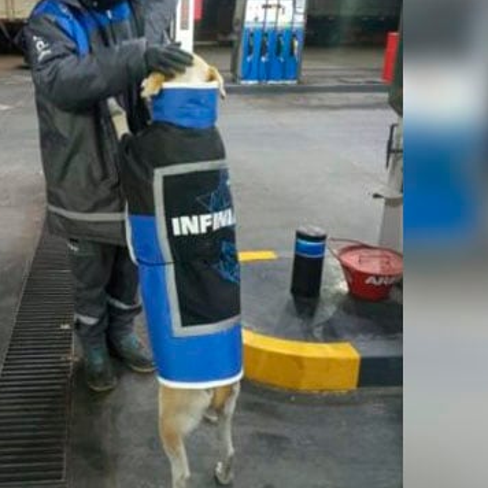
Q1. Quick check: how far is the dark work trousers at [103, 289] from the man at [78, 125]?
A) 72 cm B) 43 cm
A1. A

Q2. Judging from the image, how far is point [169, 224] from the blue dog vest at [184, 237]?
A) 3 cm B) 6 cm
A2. B

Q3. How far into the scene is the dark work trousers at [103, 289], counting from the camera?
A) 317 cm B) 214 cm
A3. A

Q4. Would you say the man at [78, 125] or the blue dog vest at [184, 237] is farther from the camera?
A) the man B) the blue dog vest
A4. A

